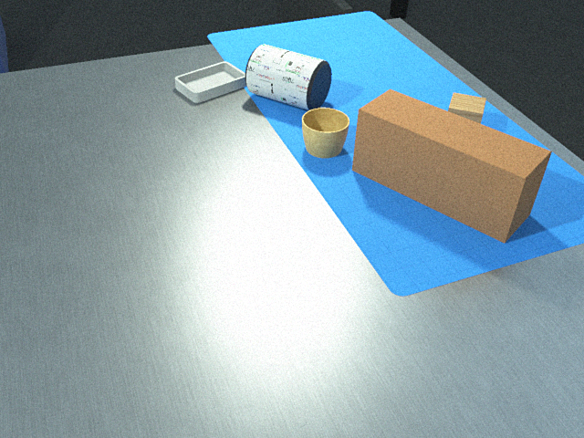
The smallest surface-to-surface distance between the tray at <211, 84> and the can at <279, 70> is 2.1 centimeters.
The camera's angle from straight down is 50 degrees.
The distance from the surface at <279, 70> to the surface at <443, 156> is 29.9 centimeters.
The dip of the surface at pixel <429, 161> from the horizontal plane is 90 degrees.
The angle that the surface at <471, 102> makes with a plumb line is 90 degrees.
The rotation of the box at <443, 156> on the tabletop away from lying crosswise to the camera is 40 degrees.
